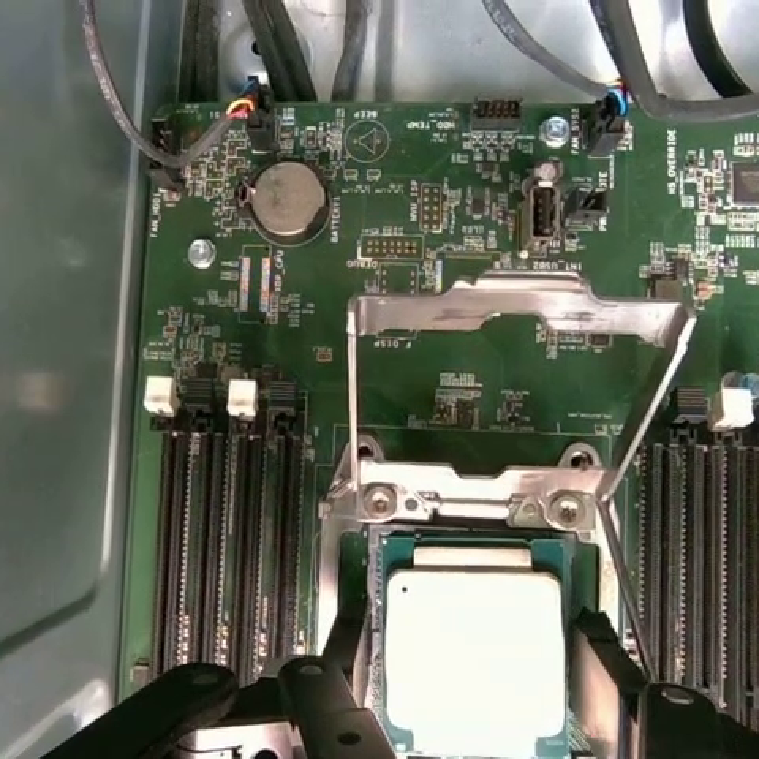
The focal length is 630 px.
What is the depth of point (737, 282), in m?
0.160
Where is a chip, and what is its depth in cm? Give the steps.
Pixel: (758, 177)
Endpoints: (755, 162), (755, 206)
Size in the image = 206 - 162 = 44 px
Physical size ≈ 1.2 cm
Depth = focal length · physical size / size in the image = 630 · 1.2 / 44 = 17.2 cm
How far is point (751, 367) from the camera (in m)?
0.158
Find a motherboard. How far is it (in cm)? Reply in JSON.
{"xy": [326, 252], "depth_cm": 16.9}
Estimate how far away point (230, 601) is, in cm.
16.1
